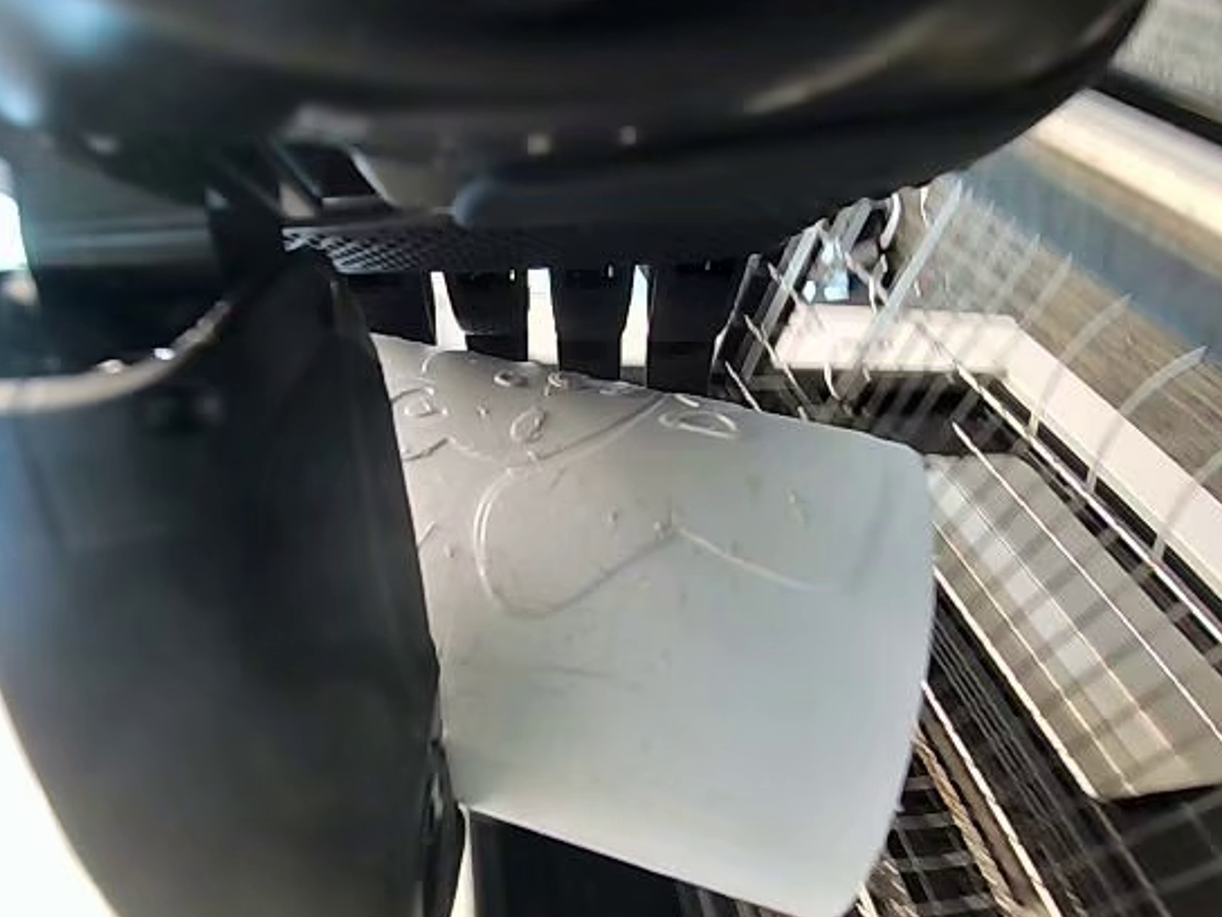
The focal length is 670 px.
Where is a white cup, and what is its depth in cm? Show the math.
Location: (684, 628)
Edges: (581, 846), (674, 395)
Span in the image = √((674 − 581)² + (846 − 395)²) = 460 px
True span ≈ 5.8 cm
Depth = focal length × true span / span in the image = 670 × 5.8 / 460 = 8.4 cm
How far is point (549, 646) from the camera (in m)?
0.078
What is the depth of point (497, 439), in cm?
9.2
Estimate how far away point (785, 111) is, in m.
0.046
